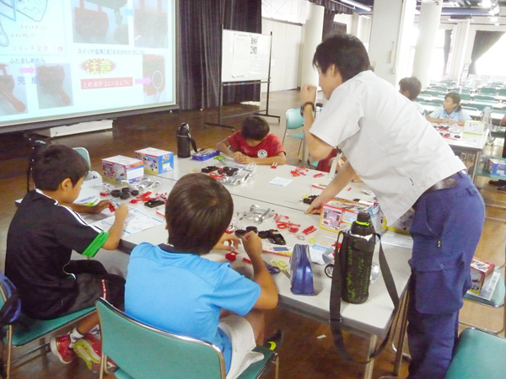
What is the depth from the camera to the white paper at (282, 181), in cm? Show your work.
Edges: (268, 182), (292, 179)
Physical size across the line of sight ~ 13.2 cm
Size in pixels = sqrt((292 - 268)**2 + (182 - 179)**2) = 24 px
Focal length ~ 400 px
Depth = focal length * physical size / size in pixels = 400 * 13.2 / 24 = 220.0 cm
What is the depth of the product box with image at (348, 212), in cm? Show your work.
Edges: (320, 212), (376, 219)
Physical size across the line of sight ~ 22.5 cm
Size in pixels = sqrt((376 - 320)**2 + (219 - 212)**2) = 56 px
Depth = focal length * physical size / size in pixels = 400 * 22.5 / 56 = 160.7 cm
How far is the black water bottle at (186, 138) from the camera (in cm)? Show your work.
Edges: (186, 122), (187, 157)
Physical size across the line of sight ~ 23.2 cm
Size in pixels = sqrt((187 - 186)**2 + (157 - 122)**2) = 35 px
Depth = focal length * physical size / size in pixels = 400 * 23.2 / 35 = 265.1 cm
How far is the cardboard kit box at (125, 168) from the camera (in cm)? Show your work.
Edges: (102, 168), (144, 169)
Physical size across the line of sight ~ 21.7 cm
Size in pixels = sqrt((144 - 102)**2 + (169 - 168)**2) = 42 px
Depth = focal length * physical size / size in pixels = 400 * 21.7 / 42 = 206.7 cm
